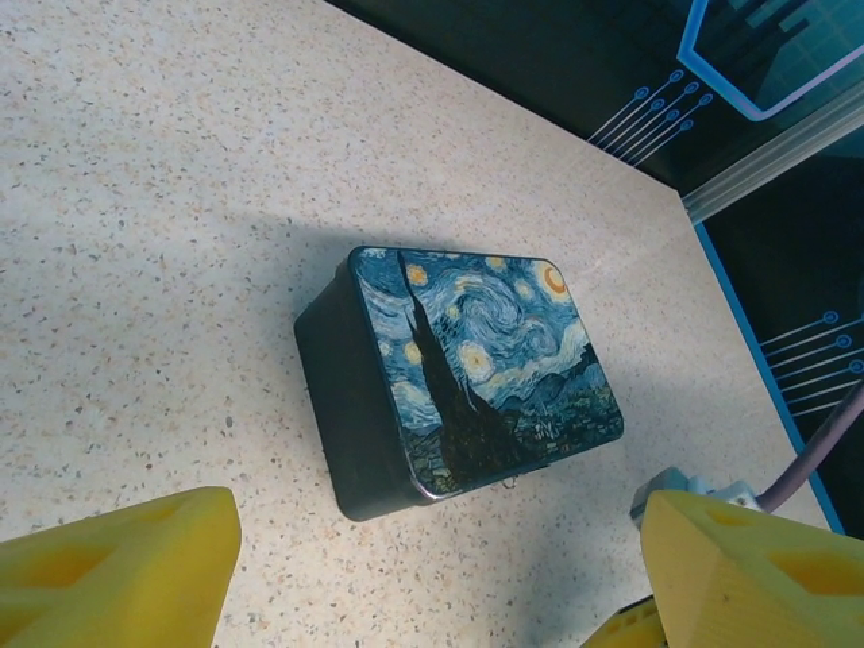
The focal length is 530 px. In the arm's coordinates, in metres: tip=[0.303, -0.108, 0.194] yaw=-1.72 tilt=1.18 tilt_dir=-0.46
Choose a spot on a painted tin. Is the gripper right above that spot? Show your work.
Painted tin: at (486, 366)
Spot straight below the gripper: (175, 608)
Error right in the image ≈ 0.109 m
Error up in the image ≈ 0.117 m
Image right, in the arm's axes = (cos(yaw), sin(yaw)) = (cos(-1.72), sin(-1.72)) = (-0.149, -0.989)
Image up, in the arm's axes = (-sin(yaw), cos(yaw)) = (0.989, -0.149)
Move = error right × image right + error up × image up = 0.109 × (-0.149, -0.989) + 0.117 × (0.989, -0.149) = (0.099, -0.125) m
Target = tip + move = (0.303, -0.108) + (0.099, -0.125) = (0.402, -0.233) m
Length of the move = √(0.099² + (-0.125)²) = 0.159 m
Lined up (within 0.02 m)? 0.159 ≥ 0.02, so no
